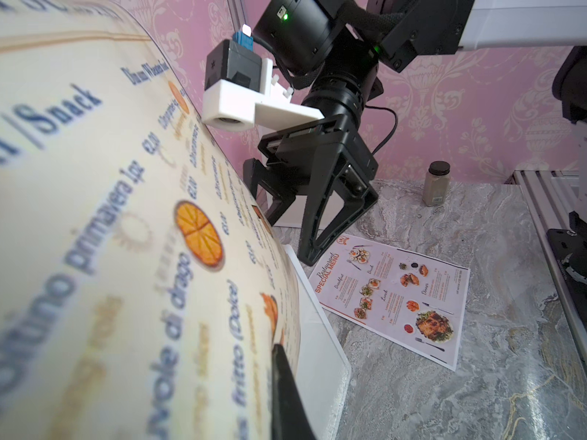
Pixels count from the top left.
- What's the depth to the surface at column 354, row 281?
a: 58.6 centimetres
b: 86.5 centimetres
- a
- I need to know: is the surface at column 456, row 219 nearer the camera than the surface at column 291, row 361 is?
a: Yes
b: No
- b
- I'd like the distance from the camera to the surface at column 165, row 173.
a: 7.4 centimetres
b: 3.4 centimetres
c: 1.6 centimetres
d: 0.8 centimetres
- a
